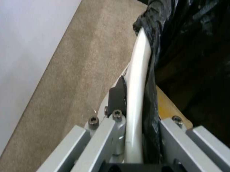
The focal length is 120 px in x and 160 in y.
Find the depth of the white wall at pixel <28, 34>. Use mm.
352

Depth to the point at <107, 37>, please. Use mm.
711

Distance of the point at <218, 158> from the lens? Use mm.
64

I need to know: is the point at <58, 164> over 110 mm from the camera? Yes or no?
No

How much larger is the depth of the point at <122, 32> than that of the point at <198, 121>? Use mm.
554

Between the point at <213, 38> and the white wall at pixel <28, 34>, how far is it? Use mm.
441

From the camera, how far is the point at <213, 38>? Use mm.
163

